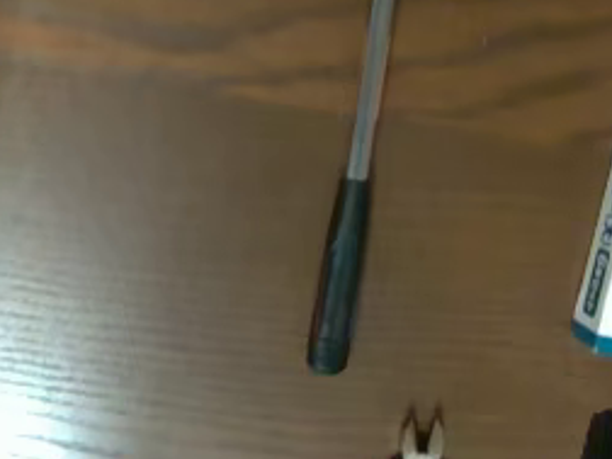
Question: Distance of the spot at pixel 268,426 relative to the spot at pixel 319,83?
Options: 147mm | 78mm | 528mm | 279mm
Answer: 147mm

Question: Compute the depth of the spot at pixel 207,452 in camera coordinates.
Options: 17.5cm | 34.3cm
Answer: 34.3cm

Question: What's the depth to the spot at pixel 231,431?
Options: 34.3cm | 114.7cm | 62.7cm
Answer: 34.3cm

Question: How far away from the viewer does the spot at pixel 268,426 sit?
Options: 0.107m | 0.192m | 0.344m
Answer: 0.344m

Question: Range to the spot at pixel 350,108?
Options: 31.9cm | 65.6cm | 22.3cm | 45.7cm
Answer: 31.9cm

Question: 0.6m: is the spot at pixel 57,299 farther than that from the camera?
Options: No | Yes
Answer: No

